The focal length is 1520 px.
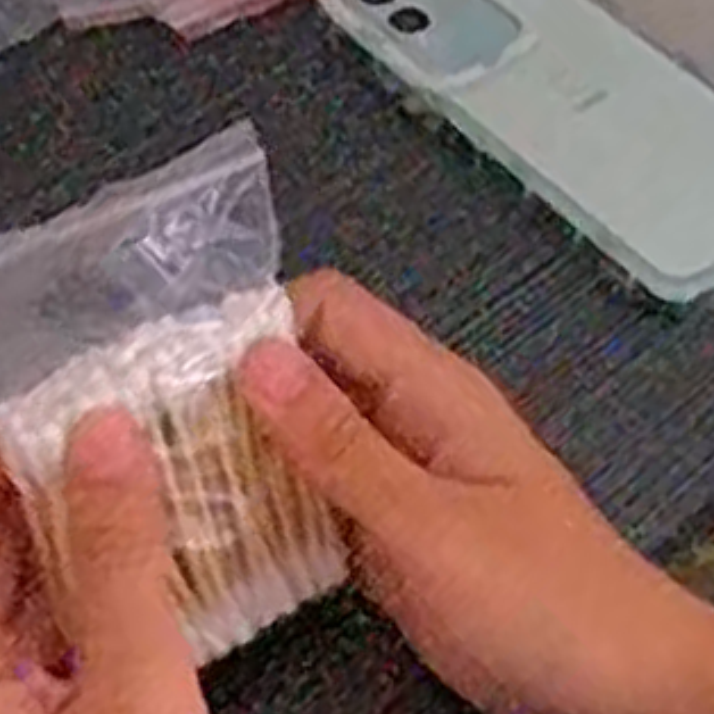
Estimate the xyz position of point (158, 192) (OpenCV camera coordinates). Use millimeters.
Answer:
(-41, -35, 318)

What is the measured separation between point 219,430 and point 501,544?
65 mm

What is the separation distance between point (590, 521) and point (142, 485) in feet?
0.317

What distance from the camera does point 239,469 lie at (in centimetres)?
33.4

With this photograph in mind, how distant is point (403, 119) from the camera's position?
466 millimetres

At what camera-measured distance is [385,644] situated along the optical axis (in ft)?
1.157

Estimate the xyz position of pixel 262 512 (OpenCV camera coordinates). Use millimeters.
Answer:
(-21, 34, 339)

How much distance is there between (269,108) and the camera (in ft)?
1.587

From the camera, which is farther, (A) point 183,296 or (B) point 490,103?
(B) point 490,103

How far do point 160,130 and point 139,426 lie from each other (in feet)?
0.671

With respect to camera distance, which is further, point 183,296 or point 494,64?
point 494,64

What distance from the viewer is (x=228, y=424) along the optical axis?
1.083 ft

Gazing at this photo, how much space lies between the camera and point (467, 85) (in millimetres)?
459

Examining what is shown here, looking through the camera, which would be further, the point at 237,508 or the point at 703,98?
the point at 703,98

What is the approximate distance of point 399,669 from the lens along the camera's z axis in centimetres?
35.2

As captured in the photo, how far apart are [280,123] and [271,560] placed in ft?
0.611

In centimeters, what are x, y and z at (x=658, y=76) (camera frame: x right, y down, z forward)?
(9.4, -8.8, 46.5)

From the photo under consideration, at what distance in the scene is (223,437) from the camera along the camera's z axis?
12.96 inches

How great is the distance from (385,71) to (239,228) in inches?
6.39

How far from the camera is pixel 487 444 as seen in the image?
0.328 m
